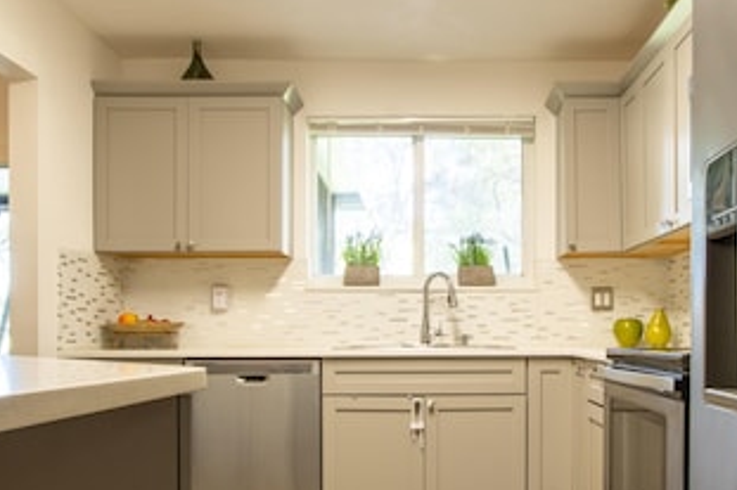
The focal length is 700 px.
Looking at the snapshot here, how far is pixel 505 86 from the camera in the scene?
13.3ft

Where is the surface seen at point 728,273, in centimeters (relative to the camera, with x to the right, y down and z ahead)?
(64, 5, 120)

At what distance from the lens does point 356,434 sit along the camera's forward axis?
10.7ft

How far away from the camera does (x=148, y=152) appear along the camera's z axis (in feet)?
12.6

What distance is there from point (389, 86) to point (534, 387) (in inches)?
75.2

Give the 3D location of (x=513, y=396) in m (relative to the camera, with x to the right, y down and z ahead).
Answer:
(0.69, 0.72, 3.23)

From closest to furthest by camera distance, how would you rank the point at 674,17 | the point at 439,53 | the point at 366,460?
the point at 674,17
the point at 366,460
the point at 439,53

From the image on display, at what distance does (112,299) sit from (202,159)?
0.93 metres

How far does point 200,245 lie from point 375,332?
3.45 feet

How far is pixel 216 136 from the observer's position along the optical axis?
3821 millimetres

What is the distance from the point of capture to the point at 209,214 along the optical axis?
12.4 ft

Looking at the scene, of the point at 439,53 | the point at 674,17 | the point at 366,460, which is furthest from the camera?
the point at 439,53

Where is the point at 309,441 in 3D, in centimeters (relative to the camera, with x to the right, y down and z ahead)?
(-27, 94, 327)

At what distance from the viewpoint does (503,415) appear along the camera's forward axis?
3.21 metres

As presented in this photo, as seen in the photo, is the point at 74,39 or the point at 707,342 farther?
the point at 74,39

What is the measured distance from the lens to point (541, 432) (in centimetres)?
319

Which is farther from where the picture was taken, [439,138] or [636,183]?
[439,138]

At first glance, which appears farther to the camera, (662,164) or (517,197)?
(517,197)

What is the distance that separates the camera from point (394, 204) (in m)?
4.10

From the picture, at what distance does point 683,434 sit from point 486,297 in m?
2.39

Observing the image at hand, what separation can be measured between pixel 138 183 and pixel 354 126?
3.98ft

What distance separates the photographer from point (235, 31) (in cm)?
383

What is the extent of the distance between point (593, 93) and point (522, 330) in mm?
1298
